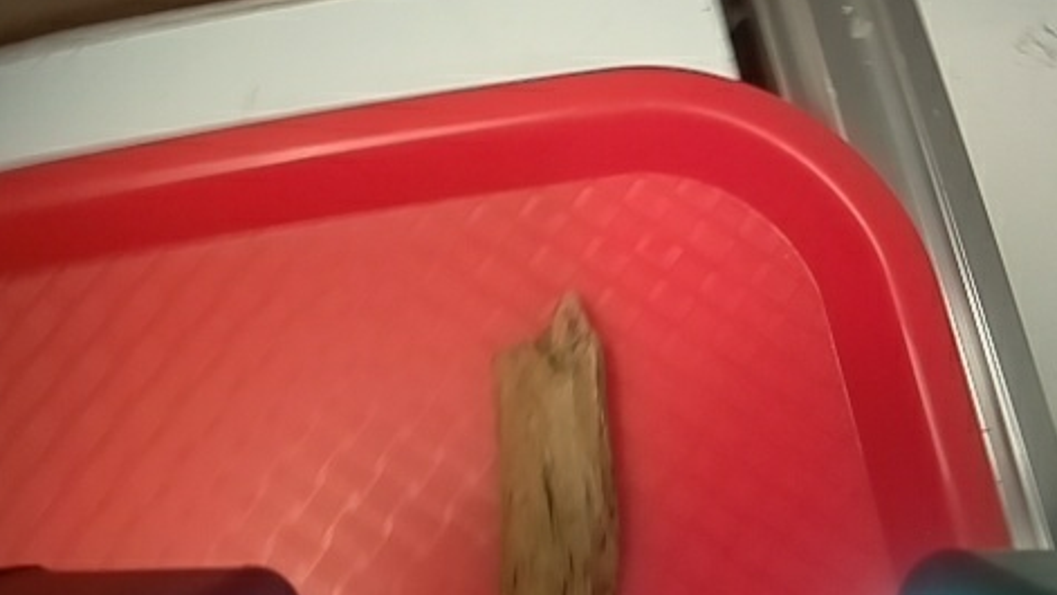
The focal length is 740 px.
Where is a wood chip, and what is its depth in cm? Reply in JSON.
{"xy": [559, 481], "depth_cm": 13.4}
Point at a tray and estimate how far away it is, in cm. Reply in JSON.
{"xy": [185, 369], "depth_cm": 14.7}
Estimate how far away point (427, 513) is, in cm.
14.2
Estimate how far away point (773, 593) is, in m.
0.142
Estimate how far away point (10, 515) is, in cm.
14.0
